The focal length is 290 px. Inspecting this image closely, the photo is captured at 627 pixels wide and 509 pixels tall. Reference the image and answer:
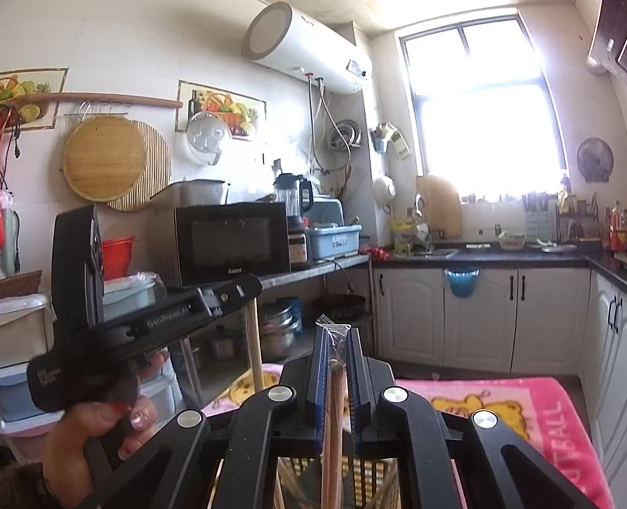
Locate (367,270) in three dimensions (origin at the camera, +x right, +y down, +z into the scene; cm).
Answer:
(31.6, 9.1, 168.1)

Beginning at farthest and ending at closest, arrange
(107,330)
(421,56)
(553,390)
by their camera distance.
1. (421,56)
2. (553,390)
3. (107,330)

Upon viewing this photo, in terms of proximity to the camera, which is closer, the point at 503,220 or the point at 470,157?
the point at 503,220

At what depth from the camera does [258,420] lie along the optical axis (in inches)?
2.57

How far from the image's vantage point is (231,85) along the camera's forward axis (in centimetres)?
138.8

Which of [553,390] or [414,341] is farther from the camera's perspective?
[414,341]

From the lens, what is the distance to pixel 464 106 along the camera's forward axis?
179.7 centimetres

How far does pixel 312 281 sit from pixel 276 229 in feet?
2.893

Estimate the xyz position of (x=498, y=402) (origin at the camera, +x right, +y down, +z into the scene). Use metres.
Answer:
(0.374, 0.303, 0.451)

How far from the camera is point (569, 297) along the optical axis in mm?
993

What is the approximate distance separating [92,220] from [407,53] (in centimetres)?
274.5

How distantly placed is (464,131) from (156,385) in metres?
2.346

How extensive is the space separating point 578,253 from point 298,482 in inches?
63.10

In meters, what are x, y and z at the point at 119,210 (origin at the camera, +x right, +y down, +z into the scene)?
(-0.771, -0.180, 0.962)

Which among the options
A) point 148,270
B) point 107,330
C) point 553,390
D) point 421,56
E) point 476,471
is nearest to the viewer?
point 476,471

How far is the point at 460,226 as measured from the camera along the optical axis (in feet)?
6.052

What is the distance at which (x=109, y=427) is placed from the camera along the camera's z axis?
0.116m

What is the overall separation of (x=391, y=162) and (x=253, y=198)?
115.2cm

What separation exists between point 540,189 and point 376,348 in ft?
5.057

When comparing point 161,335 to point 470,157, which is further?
point 470,157

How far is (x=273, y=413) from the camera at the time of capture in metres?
0.069

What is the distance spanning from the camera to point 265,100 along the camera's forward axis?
5.162ft

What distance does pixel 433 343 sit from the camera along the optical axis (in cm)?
150.9
